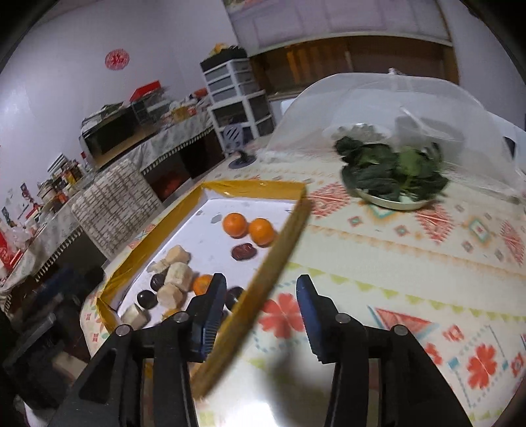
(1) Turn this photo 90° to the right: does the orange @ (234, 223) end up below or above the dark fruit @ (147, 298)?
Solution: below
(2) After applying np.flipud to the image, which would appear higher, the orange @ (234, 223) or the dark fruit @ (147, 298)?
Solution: the dark fruit
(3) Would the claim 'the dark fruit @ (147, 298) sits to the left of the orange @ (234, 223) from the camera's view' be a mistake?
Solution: no
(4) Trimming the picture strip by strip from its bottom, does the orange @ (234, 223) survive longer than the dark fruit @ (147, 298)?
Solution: yes
